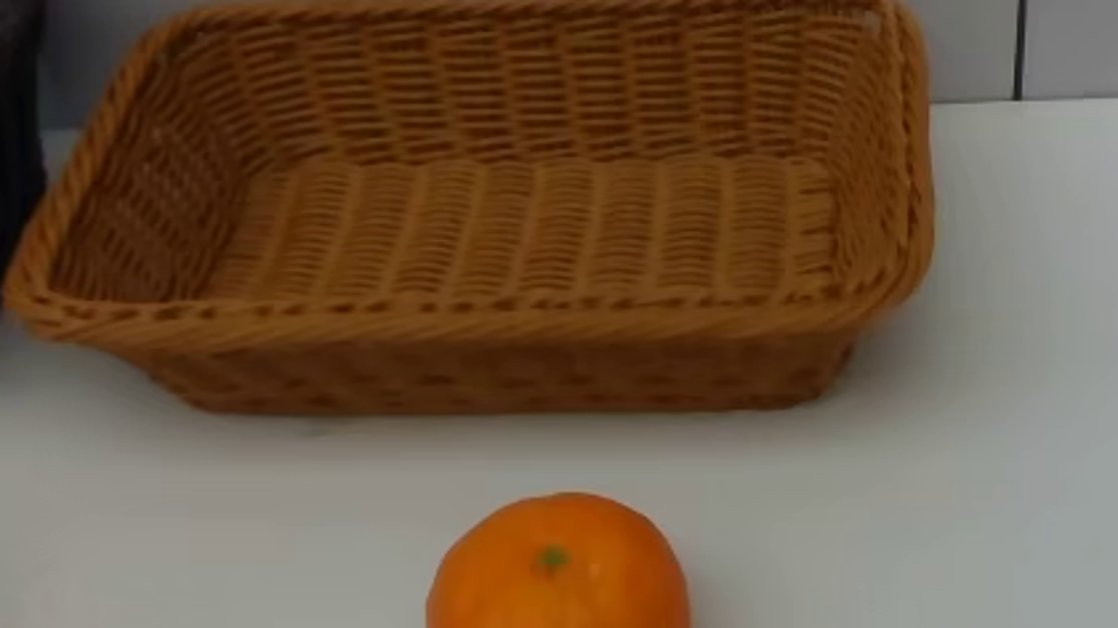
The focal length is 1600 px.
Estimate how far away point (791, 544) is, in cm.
51.2
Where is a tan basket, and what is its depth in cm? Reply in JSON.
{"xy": [445, 203], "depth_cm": 63.6}
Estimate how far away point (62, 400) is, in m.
0.578
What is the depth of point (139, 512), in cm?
53.7
